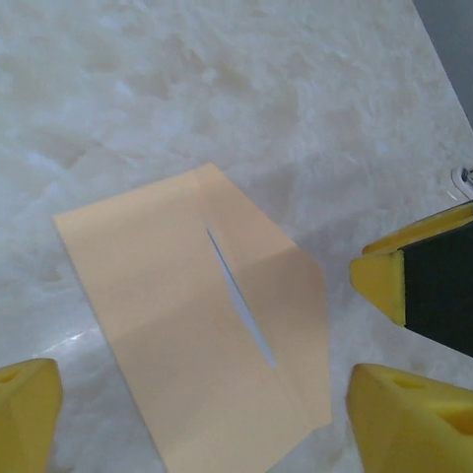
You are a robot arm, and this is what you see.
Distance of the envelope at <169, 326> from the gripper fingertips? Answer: 176 millimeters
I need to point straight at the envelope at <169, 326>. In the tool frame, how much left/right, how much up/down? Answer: 23 millimeters to the left, 98 millimeters down
